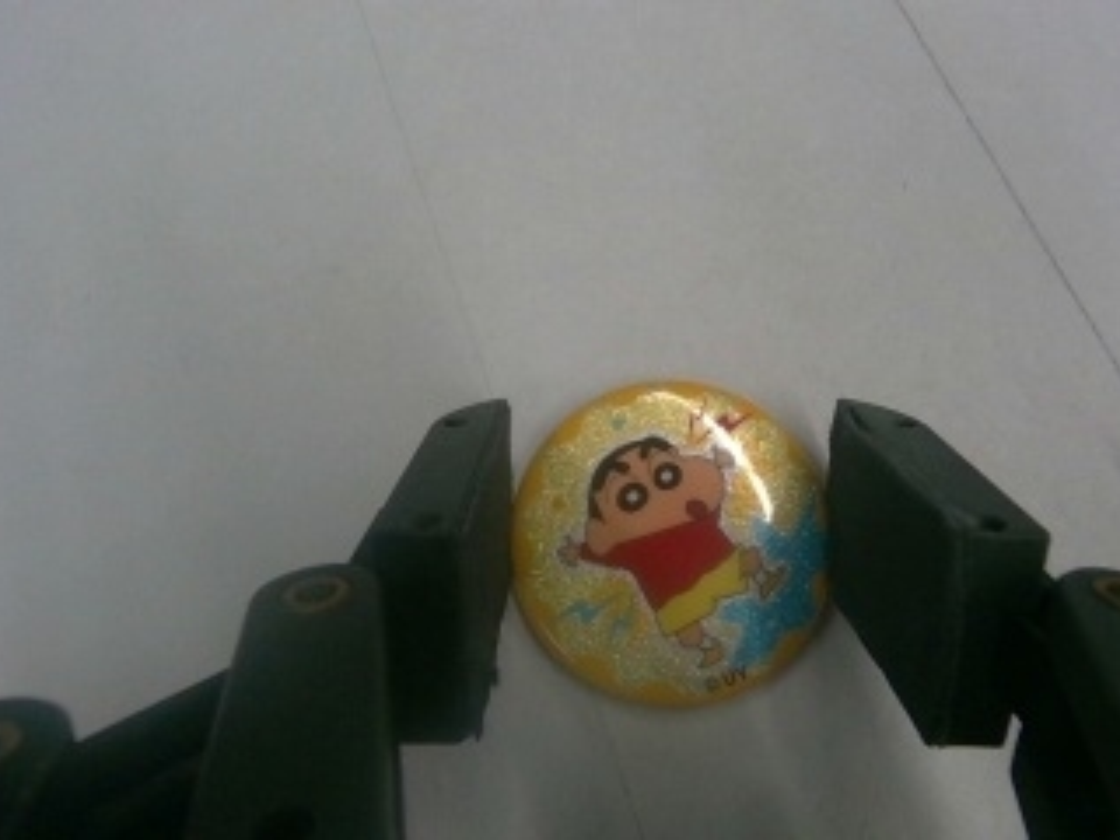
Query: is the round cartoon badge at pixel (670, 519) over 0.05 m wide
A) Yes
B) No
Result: B)
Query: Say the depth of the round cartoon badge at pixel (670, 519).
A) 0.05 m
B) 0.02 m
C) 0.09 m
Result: C)
